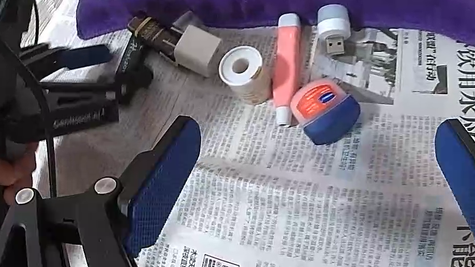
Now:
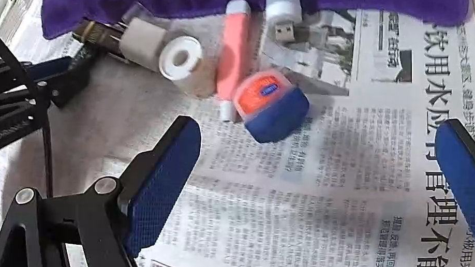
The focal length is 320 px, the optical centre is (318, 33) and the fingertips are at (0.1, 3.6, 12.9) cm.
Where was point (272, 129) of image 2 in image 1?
[329, 132]
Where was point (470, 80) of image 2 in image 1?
out of view
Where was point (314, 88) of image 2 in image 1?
[362, 97]
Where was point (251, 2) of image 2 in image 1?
[301, 17]
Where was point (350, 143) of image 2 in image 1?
[395, 145]
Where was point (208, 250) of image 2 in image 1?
[265, 243]
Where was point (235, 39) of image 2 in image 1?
[288, 50]
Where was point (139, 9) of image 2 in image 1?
[190, 16]
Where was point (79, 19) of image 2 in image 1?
[121, 22]
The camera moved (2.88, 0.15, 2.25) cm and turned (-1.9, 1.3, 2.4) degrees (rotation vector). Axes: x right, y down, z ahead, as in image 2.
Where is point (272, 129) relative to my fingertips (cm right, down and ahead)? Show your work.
In image 1: (329, 132)
Lens distortion: small
Corrected for the turn = (329, 132) rotated by (1.9, -1.3, -2.4) degrees = (326, 120)
Disparity in x = 326 − 272 = 54 px
Pixels from centre = 326 − 318 = 8 px
Depth = (focal length × move right − pixels from centre × move ahead) / disparity = (320 × 2.88 − 8 × 2.25) / 54 = (921.6 − 18) / 54 = 903.6 / 54 = 16.7 cm
Right of the camera ≈ -2.5 cm
Down from the camera ≈ 5.2 cm
Offset = (right, down, depth) − fingertips = (-2.5, 5.2, 16.7) − (0.1, 3.6, 12.9) = (-2.6, 1.6, 3.8) cm
Would closing now pinch that exact spot? no
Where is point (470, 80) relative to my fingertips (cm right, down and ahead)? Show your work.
In image 1: out of view, so can't triangulate
Depth ≈ 17.1 cm
Right of the camera ≈ 8.9 cm
Down from the camera ≈ 2.7 cm
Offset = (right, down, depth) − fingertips = (8.9, 2.7, 17.1) − (0.1, 3.6, 12.9) = (8.8, -0.9, 4.2) cm
Would closing now pinch that exact spot? no
